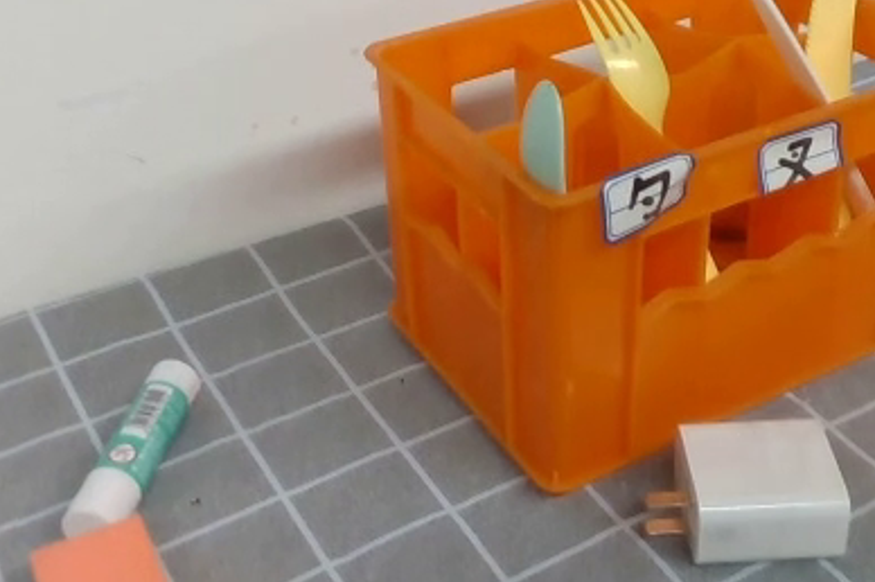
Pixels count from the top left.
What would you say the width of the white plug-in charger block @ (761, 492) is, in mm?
Roughly 67 mm.

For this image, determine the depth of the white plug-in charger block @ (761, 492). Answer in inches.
Roughly 18.7 in.

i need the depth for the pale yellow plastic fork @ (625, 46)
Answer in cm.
Roughly 51.1 cm.

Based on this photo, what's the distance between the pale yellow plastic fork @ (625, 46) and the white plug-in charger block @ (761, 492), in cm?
Roughly 16.9 cm.

